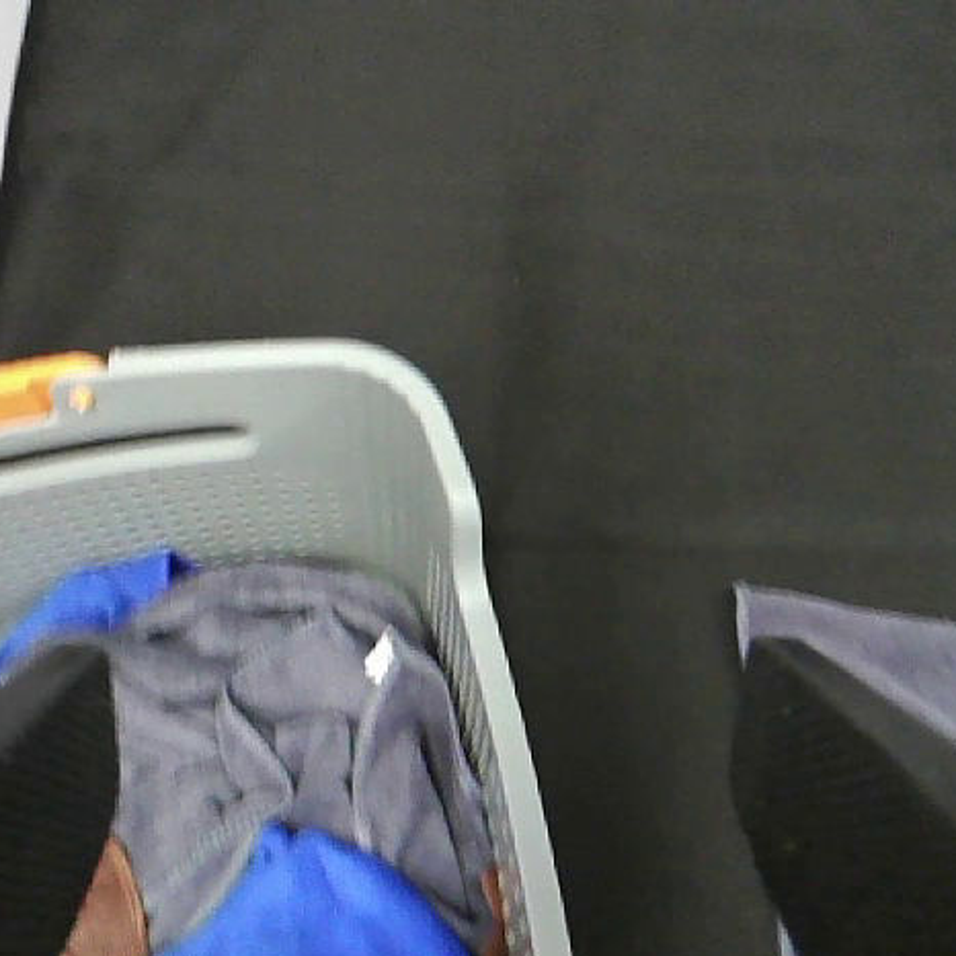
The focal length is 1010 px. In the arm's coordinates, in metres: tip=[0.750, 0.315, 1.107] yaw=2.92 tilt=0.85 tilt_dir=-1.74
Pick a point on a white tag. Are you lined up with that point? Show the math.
White tag: at (380, 657)
Where the gripper would land if it went straight down: (449, 907)
Error right in the image ≈ -0.030 m
Error up in the image ≈ 0.100 m
Image right, in the arm's axes = (cos(yaw), sin(yaw)) = (cos(2.92), sin(2.92)) = (-0.976, 0.220)
Image up, in the arm's axes = (-sin(yaw), cos(yaw)) = (-0.220, -0.976)
Move = error right * image right + error up * image up = -0.030 * (-0.976, 0.220) + 0.100 * (-0.220, -0.976) = (0.007, -0.104) m
Target = tip + move = (0.750, 0.315) + (0.007, -0.104) = (0.757, 0.211) m
Distance to move = sqrt(0.007^2 + (-0.104)^2) = 0.104 m
Lined up (within 0.02 m)? 0.104 >= 0.02, so no
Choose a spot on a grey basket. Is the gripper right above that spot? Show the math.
Grey basket: at (448, 513)
Where the gripper would land if it went straight down: (449, 907)
Error right in the image ≈ 0.002 m
Error up in the image ≈ 0.115 m
Image right, in the arm's axes = (cos(yaw), sin(yaw)) = (cos(2.92), sin(2.92)) = (-0.976, 0.220)
Image up, in the arm's axes = (-sin(yaw), cos(yaw)) = (-0.220, -0.976)
Move = error right * image right + error up * image up = 0.002 * (-0.976, 0.220) + 0.115 * (-0.220, -0.976) = (-0.027, -0.112) m
Target = tip + move = (0.750, 0.315) + (-0.027, -0.112) = (0.723, 0.203) m
Distance to move = sqrt((-0.027)^2 + (-0.112)^2) = 0.115 m
Lined up (within 0.02 m)? 0.115 >= 0.02, so no
